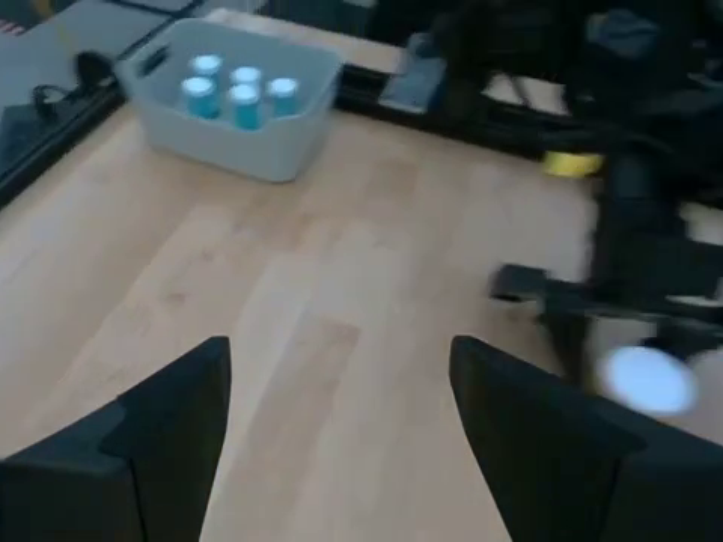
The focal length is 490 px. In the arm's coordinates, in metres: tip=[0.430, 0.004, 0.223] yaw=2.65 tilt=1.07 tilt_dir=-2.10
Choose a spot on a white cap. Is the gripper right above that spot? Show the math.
White cap: pixel (648, 378)
Going straight down, the gripper lands: below the picture
Gap right in the picture ≈ 0.210 m
Gap up in the picture ≈ 0.087 m
Picture right, in the arm's axes = (cos(yaw), sin(yaw)) = (cos(2.65), sin(2.65)) = (-0.882, 0.472)
Picture up, in the arm's axes = (-sin(yaw), cos(yaw)) = (-0.472, -0.882)
Move = gap right × picture right + gap up × picture up = 0.210 × (-0.882, 0.472) + 0.087 × (-0.472, -0.882) = (-0.226, 0.022) m
Goal = tip + move = (0.430, 0.004) + (-0.226, 0.022) = (0.204, 0.026) m
Length of the move = √((-0.226)² + 0.022²) = 0.227 m
Lined up (within 0.02 m)? 0.227 ≥ 0.02, so no
